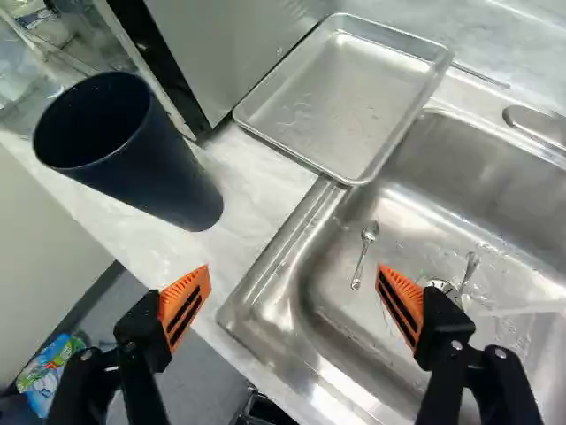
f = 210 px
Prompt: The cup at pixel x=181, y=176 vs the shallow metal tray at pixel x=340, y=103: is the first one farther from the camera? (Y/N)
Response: N

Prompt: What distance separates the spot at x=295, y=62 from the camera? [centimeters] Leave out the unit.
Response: 35.9

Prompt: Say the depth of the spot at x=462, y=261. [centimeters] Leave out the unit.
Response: 42.5

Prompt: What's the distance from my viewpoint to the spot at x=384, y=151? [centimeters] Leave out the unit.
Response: 28.4

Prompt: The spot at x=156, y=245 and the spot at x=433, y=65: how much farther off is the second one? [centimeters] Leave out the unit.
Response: 6.3

